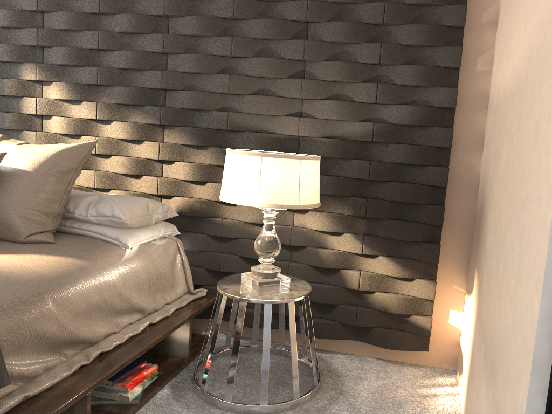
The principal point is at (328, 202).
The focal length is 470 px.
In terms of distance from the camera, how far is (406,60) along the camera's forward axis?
2.41m

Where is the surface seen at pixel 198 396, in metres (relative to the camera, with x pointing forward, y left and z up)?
(2.11, 0.58, -0.87)

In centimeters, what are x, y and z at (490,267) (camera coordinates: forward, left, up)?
(178, -61, -25)

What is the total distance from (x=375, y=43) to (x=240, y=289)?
54.5 inches

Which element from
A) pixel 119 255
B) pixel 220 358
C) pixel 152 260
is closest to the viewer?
pixel 119 255

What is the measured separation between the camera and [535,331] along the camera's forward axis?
1062 millimetres

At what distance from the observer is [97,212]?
2.30 meters

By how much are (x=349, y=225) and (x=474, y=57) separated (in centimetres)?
108

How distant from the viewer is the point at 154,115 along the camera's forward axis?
2673 millimetres

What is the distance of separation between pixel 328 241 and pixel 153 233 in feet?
3.01

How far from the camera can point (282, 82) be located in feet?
8.33

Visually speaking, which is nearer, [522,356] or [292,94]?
[522,356]

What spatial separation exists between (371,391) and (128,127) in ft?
6.38

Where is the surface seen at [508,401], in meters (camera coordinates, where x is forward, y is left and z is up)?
(1.26, -0.48, -0.53)

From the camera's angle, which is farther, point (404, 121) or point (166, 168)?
point (166, 168)

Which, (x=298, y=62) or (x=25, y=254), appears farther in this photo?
(x=298, y=62)

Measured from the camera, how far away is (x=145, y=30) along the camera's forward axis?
2640mm

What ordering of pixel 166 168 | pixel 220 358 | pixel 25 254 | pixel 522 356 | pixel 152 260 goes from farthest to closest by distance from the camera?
1. pixel 166 168
2. pixel 220 358
3. pixel 152 260
4. pixel 25 254
5. pixel 522 356

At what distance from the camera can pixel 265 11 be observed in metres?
2.53

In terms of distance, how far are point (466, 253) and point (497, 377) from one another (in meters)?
1.14

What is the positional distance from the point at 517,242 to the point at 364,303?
1359 mm

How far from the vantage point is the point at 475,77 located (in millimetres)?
2420

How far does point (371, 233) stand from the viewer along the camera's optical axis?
2546 mm
